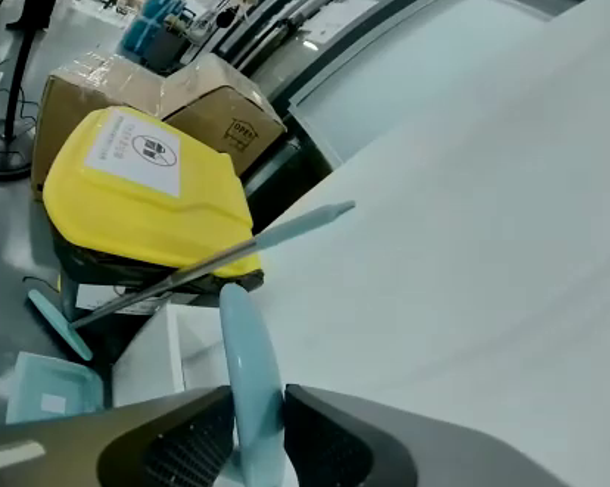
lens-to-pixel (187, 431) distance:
0.052 meters
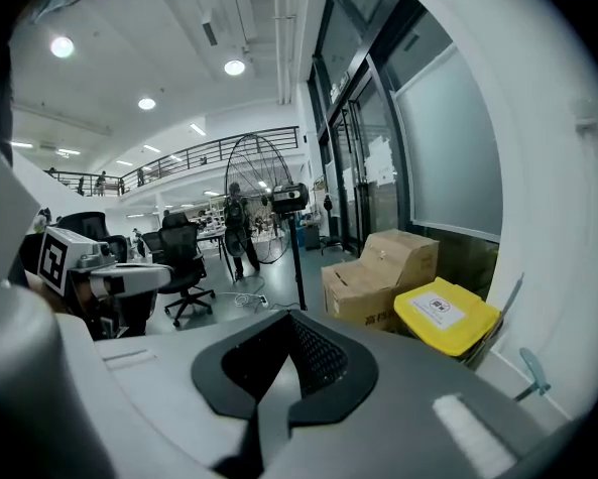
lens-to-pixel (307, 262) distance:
2.666 meters
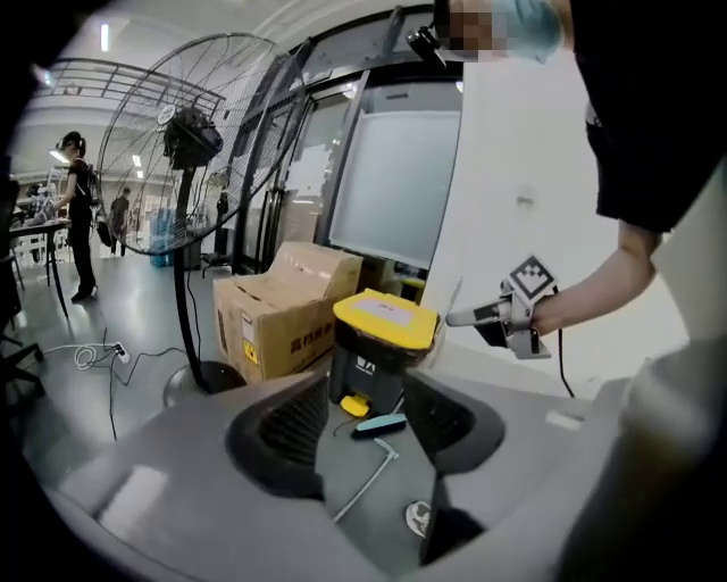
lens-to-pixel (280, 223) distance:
1.702 meters
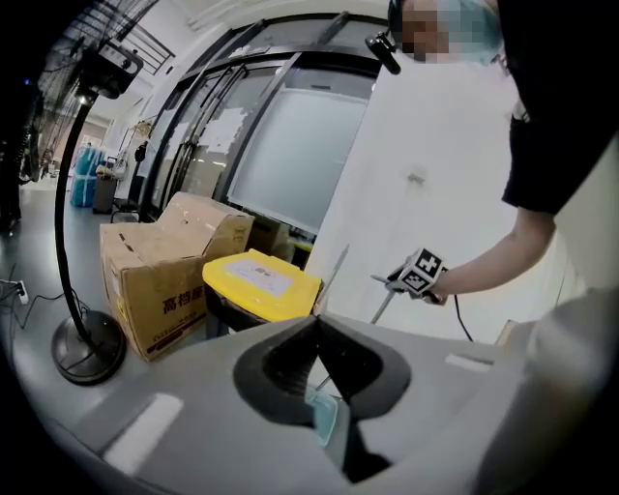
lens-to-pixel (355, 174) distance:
0.651 meters
